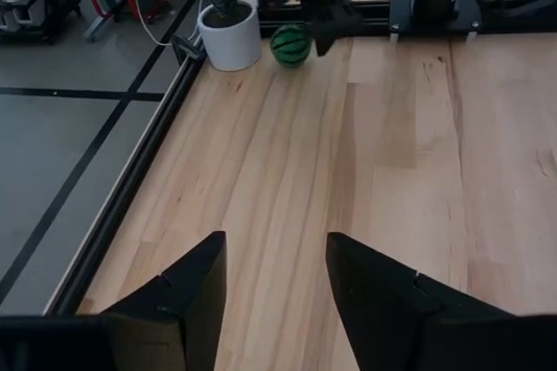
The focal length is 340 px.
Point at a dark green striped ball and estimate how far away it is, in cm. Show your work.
Location: (292, 46)
Edges: (291, 24), (291, 67)
Size in pixels = 67 - 24 = 43 px
Actual size ≈ 6.1 cm
Distance = focal length * actual size / size in pixels = 340 * 6.1 / 43 = 48.2 cm
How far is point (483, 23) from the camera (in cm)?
48.7
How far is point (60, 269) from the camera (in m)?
1.40
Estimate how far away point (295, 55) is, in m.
0.52
